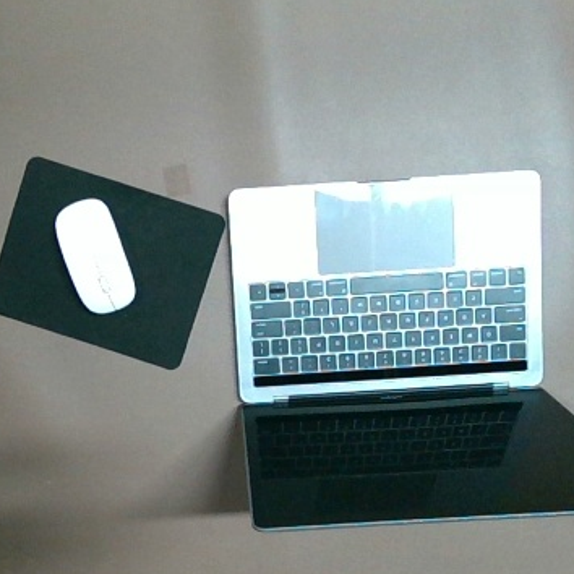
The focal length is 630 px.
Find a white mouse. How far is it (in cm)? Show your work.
Pixel: (86, 231)
Opposite edges: (76, 202), (113, 312)
Apparent span = sqrt((113 - 76)**2 + (312 - 202)**2) = 116 px
Physical span ~ 11.3 cm
Distance = focal length * physical span / apparent span = 630 * 11.3 / 116 = 61.4 cm
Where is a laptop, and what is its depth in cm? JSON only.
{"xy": [389, 295], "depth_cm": 62.1}
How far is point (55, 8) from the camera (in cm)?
61.1
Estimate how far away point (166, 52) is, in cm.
61.2
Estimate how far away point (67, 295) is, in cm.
63.6
